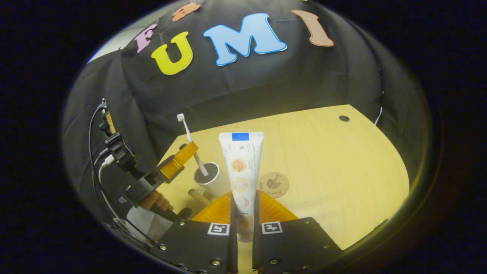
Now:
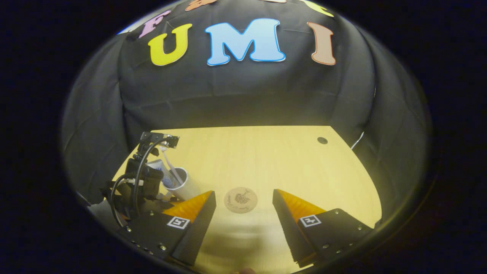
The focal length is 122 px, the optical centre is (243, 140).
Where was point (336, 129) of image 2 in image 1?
[355, 106]
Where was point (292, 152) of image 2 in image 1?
[316, 134]
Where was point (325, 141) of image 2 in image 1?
[347, 119]
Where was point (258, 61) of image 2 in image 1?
[264, 54]
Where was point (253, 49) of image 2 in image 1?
[255, 44]
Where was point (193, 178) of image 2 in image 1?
[223, 171]
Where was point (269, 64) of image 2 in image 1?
[274, 54]
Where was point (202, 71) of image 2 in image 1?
[214, 72]
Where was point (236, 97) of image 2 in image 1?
[252, 91]
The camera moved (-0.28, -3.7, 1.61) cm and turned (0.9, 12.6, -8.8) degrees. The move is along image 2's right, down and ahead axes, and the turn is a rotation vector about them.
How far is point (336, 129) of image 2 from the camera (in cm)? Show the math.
Same point in image 1: (355, 106)
Lens distortion: too large to triangulate
Depth ≈ 58.2 cm
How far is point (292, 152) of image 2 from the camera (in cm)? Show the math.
Same point in image 1: (316, 134)
Lens distortion: too large to triangulate
Depth ≈ 45.4 cm
